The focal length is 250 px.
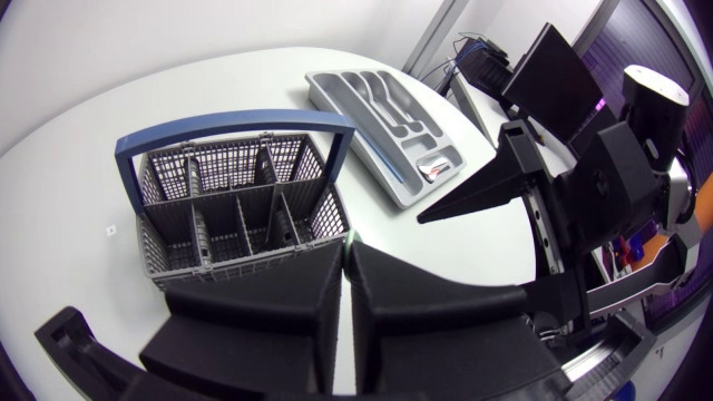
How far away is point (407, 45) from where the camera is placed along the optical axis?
3.641 feet

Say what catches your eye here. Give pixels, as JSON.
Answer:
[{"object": "organizer", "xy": [389, 117]}]

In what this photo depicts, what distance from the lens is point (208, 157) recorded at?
288 millimetres

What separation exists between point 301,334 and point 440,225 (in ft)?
1.614

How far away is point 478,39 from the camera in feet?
3.460

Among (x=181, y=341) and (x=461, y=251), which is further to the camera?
(x=461, y=251)

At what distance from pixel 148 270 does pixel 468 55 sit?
1448 mm

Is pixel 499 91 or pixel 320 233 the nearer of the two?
pixel 320 233

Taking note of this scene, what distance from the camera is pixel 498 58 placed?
101.1 cm

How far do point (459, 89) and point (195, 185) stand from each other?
1282 mm

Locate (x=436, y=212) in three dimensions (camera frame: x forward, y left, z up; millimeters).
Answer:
(155, -58, -20)

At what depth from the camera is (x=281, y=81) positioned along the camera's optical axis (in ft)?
1.868

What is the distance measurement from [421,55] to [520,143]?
0.819 metres

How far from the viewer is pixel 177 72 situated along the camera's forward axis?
47.0 cm

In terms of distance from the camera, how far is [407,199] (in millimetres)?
443

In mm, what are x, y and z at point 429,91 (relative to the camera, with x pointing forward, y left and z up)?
(845, -304, 328)

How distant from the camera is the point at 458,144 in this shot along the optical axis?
2.292 ft

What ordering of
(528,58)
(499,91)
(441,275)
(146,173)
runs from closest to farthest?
(146,173) < (441,275) < (528,58) < (499,91)
